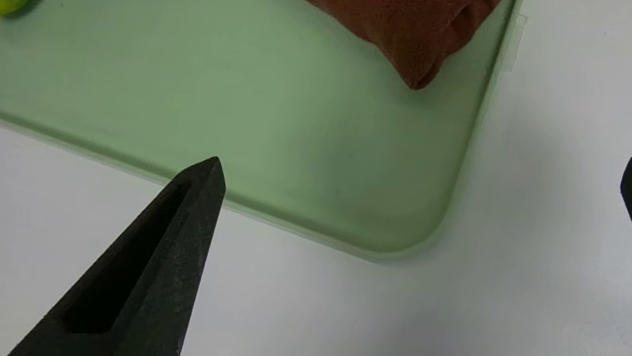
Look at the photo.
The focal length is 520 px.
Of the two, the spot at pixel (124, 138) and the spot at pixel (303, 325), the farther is the spot at pixel (124, 138).
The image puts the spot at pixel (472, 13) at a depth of 239 mm.
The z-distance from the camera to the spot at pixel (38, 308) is 332 mm.
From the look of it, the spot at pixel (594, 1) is 246 mm from the camera.
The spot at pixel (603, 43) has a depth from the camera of 241 mm.
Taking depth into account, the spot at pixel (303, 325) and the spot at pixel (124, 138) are 159 mm apart.
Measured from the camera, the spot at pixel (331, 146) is 280 mm away.
